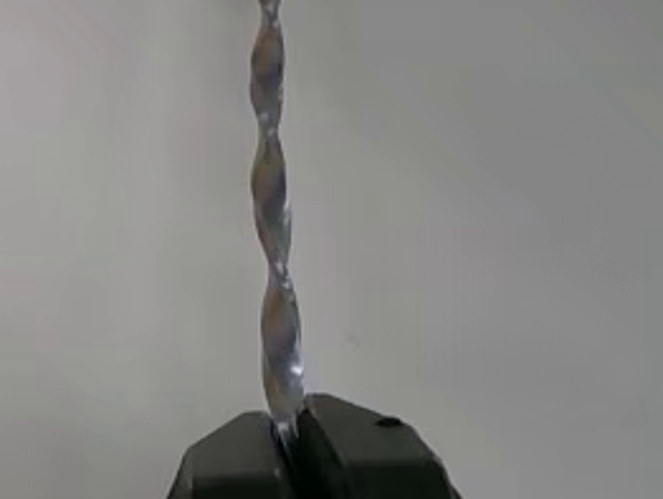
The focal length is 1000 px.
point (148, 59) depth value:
17.9 centimeters.
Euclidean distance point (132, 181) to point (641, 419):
8.7 centimeters.
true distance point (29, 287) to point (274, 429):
7.9 centimeters.
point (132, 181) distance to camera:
16.6 centimeters.
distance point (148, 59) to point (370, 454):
11.8 centimeters.
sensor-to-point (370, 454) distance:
7.7 centimeters.
